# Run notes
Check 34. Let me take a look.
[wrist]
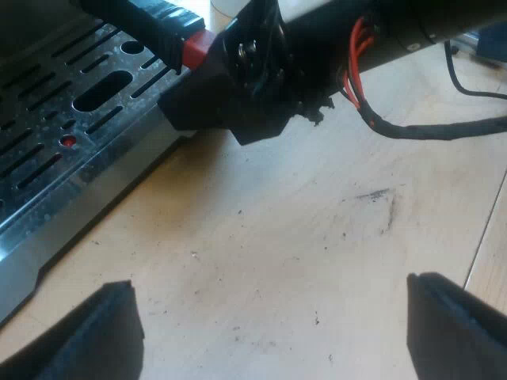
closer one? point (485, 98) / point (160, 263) The closer one is point (160, 263).
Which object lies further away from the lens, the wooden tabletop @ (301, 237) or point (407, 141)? Point (407, 141) is farther.
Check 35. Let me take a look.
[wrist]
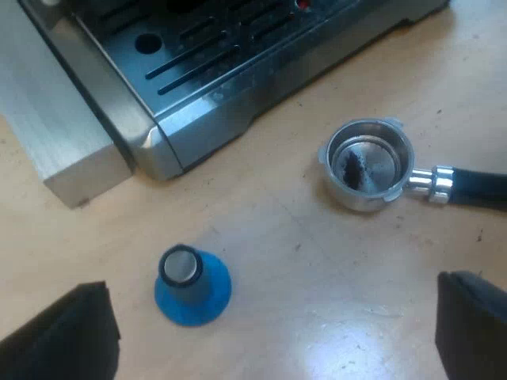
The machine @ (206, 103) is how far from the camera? 320mm or so.
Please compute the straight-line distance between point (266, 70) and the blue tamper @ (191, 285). About 160mm, straight-line.
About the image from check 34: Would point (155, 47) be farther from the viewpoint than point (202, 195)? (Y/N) N.
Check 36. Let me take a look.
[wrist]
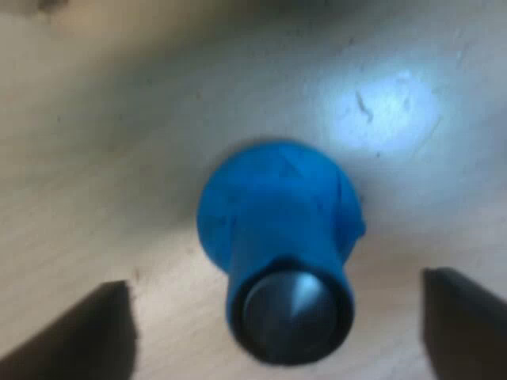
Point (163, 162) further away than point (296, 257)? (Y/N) Y.
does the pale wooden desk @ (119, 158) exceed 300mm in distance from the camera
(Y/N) N.
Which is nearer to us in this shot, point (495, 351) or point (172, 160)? The nearer one is point (495, 351).
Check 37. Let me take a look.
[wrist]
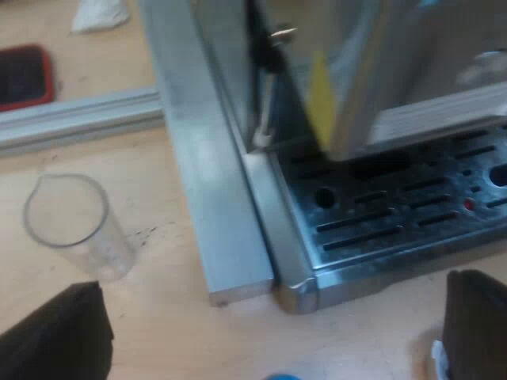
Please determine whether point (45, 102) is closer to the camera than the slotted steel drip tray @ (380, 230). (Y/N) N.
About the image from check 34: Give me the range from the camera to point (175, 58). Depth: 265mm.
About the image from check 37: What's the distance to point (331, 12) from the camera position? Its depth is about 172mm.
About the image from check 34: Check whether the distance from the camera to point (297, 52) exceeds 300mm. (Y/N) N.
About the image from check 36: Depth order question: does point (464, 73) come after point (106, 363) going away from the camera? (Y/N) Y.
